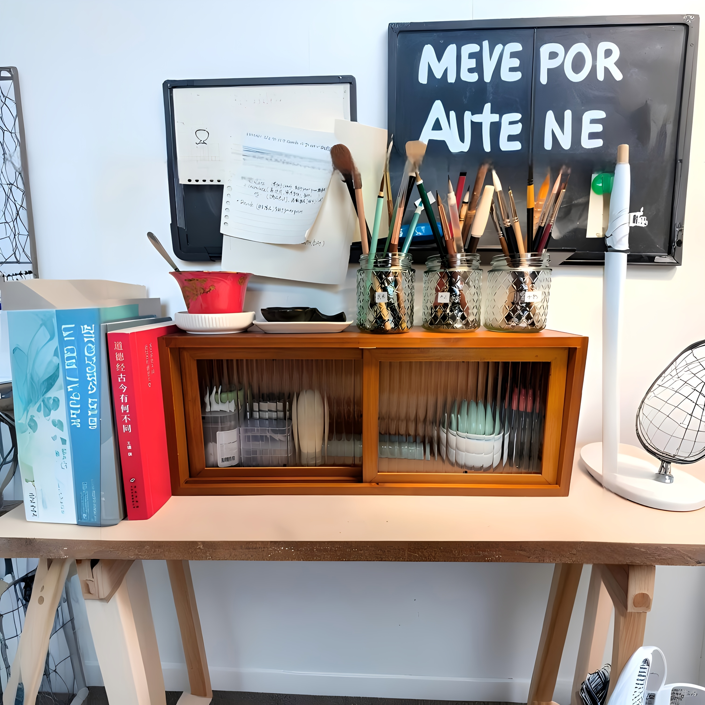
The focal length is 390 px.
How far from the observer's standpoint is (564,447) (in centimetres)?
62

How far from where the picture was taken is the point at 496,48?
2.33ft

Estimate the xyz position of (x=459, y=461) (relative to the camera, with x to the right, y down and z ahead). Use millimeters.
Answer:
(181, 185, 660)

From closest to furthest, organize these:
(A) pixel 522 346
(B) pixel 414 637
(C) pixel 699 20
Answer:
(A) pixel 522 346 < (C) pixel 699 20 < (B) pixel 414 637

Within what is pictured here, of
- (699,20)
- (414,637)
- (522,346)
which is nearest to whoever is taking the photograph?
(522,346)

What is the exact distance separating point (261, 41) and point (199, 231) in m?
0.37

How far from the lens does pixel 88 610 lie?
1.88ft

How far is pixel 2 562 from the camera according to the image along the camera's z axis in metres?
0.89

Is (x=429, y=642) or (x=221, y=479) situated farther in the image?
(x=429, y=642)

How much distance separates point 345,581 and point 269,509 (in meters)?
0.46

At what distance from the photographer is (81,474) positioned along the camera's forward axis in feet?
1.86

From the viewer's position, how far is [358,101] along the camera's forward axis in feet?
2.43

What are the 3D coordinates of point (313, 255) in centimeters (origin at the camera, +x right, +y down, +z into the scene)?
(-8, -19, 78)

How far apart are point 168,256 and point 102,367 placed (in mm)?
271

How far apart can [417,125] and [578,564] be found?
91 cm

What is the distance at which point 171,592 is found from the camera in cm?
97

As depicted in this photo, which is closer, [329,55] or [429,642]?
[329,55]

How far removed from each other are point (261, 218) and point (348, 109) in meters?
0.26

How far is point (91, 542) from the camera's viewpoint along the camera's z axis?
538 mm

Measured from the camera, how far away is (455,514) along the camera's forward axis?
0.59 meters

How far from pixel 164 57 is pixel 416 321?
712mm

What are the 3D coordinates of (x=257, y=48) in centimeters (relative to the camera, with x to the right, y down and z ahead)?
(-18, -58, 74)
